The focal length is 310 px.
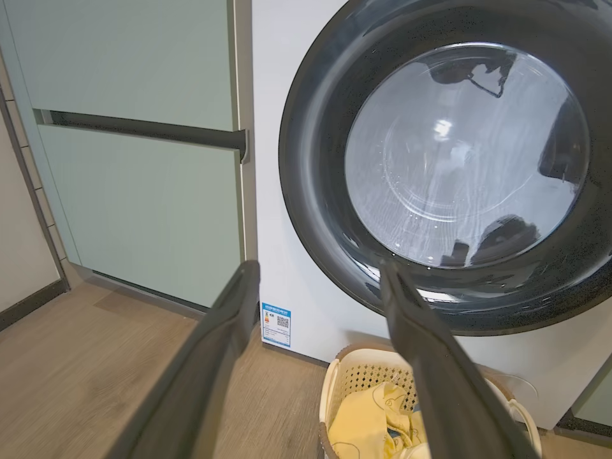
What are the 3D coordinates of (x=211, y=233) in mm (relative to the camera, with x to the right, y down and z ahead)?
(-186, 7, 623)

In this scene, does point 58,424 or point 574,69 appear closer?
point 574,69

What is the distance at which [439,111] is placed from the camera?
38.8 centimetres

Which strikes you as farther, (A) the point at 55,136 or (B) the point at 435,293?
(A) the point at 55,136

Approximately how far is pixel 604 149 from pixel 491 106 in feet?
0.414

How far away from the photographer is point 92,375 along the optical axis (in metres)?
0.693

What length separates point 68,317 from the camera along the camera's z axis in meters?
0.848

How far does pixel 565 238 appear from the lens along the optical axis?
360 mm

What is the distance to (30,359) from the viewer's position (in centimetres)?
71.8

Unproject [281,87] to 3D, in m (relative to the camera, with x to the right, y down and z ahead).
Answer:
(-0.034, -0.198, 0.428)

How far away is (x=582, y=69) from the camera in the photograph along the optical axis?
11.53 inches

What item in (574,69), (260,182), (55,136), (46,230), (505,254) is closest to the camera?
(574,69)

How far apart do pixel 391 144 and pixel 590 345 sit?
0.420 meters

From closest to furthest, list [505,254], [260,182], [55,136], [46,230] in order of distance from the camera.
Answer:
[505,254] → [260,182] → [55,136] → [46,230]

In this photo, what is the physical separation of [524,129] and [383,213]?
21.1 cm

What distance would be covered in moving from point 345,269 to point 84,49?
581mm

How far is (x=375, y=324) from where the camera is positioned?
1.871 ft

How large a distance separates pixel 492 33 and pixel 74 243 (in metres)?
1.009

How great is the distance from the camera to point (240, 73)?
45.0cm

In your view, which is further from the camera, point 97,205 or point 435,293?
point 97,205

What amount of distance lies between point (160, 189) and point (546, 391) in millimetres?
785

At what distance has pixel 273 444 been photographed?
0.556m

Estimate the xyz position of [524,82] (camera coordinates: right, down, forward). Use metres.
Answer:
(0.249, -0.168, 0.332)
